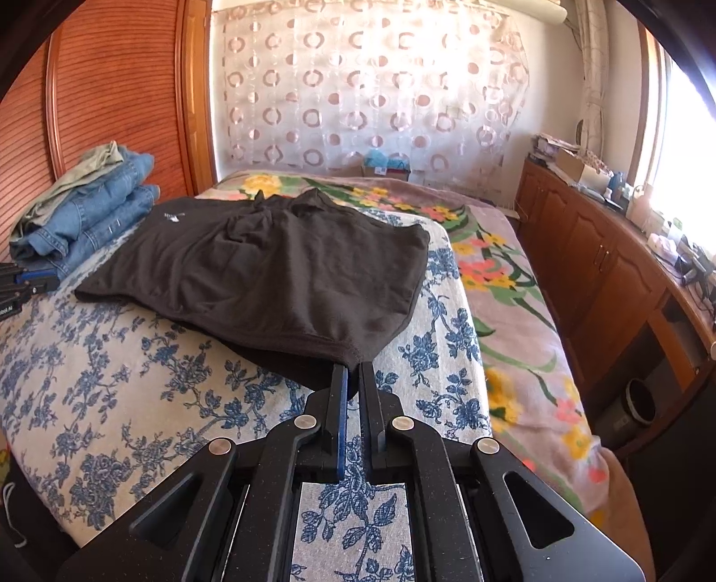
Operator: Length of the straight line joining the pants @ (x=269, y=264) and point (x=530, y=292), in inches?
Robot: Around 30.0 inches, point to point.
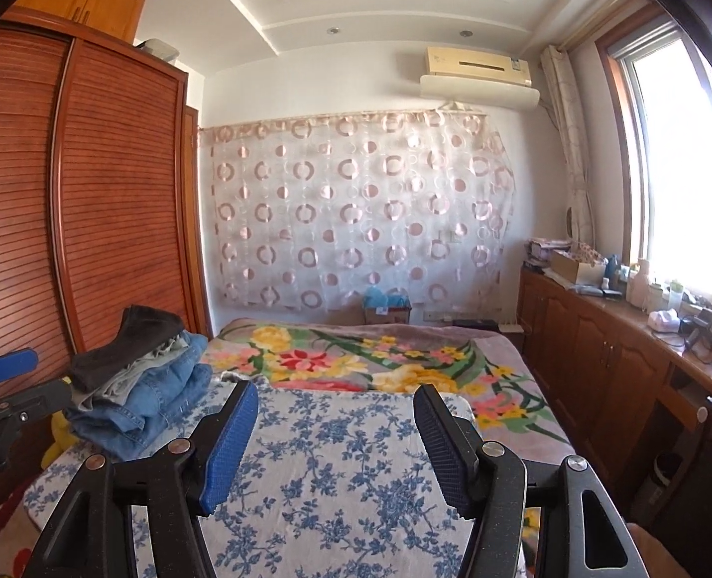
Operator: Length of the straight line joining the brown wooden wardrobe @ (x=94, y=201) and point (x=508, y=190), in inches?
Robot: Around 93.2 inches, point to point.
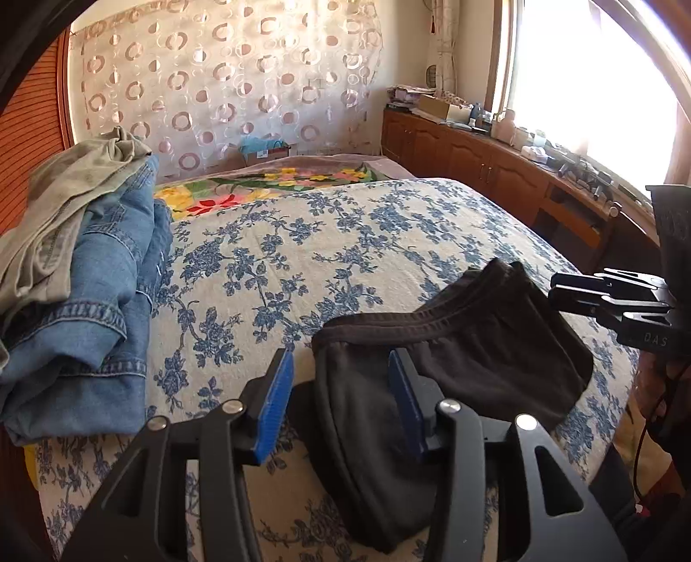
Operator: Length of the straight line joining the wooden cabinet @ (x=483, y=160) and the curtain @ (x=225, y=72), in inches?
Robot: Around 69.2 inches, point to point.
